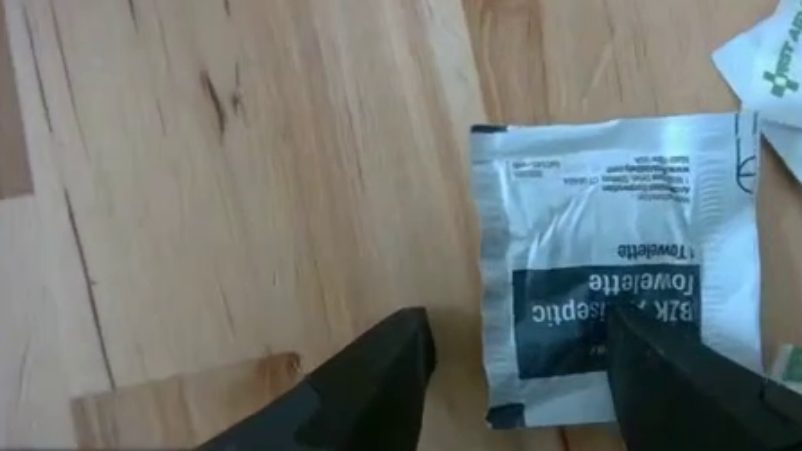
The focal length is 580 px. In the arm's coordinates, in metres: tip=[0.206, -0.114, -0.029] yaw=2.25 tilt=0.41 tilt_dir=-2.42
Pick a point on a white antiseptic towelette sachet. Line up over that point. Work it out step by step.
White antiseptic towelette sachet: pixel (621, 268)
Going straight down, the gripper lands at: (523, 341)
Error right in the picture ≈ 0.015 m
Error up in the picture ≈ 0.014 m
Picture right, in the arm's axes = (cos(yaw), sin(yaw)) = (cos(2.25), sin(2.25)) = (-0.628, 0.778)
Picture up, in the arm's axes = (-sin(yaw), cos(yaw)) = (-0.778, -0.628)
Move = error right × picture right + error up × picture up = 0.015 × (-0.628, 0.778) + 0.014 × (-0.778, -0.628) = (-0.020, 0.003) m
New position = tip + move = (0.206, -0.114) + (-0.020, 0.003) = (0.186, -0.111) m
Distance to move = √((-0.020)² + 0.003²) = 0.02022 m
Lined up before moving (within 0.02 m)? 0.02022 ≥ 0.02, so no
